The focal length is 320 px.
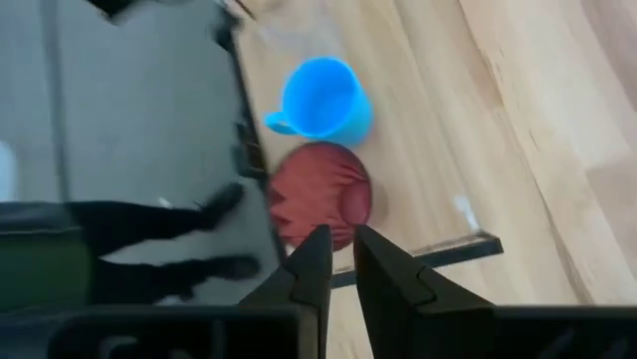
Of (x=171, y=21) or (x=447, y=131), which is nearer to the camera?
(x=447, y=131)

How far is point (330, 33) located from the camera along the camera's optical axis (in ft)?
1.483

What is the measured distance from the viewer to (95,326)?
0.035 m

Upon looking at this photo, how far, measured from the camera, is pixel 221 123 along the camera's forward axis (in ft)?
2.021

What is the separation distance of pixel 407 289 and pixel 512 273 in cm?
38.5

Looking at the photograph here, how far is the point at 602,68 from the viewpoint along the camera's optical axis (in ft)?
1.197

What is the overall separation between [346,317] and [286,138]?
0.863 ft

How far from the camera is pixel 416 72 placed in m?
0.399

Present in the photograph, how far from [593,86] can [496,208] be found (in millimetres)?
176

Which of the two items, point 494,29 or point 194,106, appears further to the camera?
point 194,106

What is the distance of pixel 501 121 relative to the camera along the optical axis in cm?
39.7

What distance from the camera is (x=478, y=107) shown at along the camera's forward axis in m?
0.408

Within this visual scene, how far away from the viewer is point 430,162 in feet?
1.247

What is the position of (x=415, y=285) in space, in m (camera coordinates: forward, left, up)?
(0.066, -0.020, -0.021)

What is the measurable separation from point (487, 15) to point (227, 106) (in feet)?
1.431

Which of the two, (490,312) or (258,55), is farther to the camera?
(258,55)

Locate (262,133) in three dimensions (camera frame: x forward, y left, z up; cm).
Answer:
(52.5, 8.7, 7.9)

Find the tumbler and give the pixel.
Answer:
[320,194]
